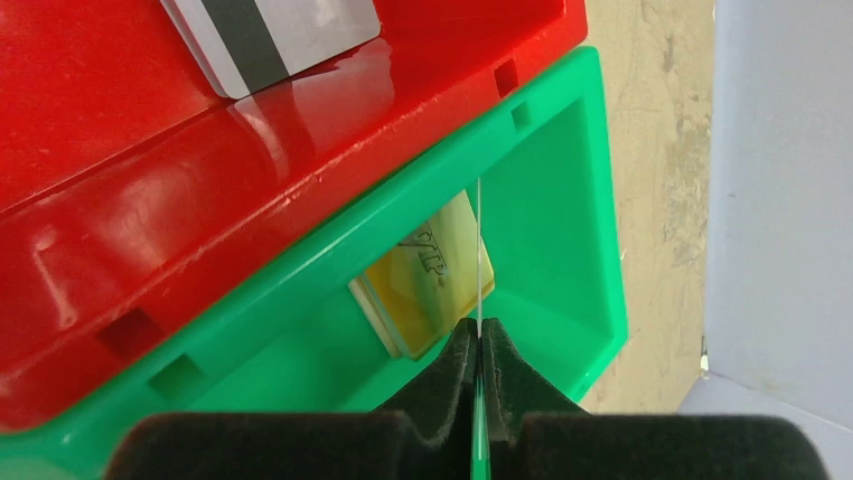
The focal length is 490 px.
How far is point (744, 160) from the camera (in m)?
0.43
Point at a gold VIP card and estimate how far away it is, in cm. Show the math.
Pixel: (416, 288)
Edges: (374, 328), (477, 244)
Size in pixels = √((477 - 374)² + (328 - 244)²) = 133 px
True size ≈ 5.6 cm
Depth = focal length × true size / size in pixels = 490 × 5.6 / 133 = 20.6 cm
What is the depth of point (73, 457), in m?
0.07
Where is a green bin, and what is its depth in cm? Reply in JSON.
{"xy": [308, 360], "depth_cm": 18.3}
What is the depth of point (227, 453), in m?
0.03
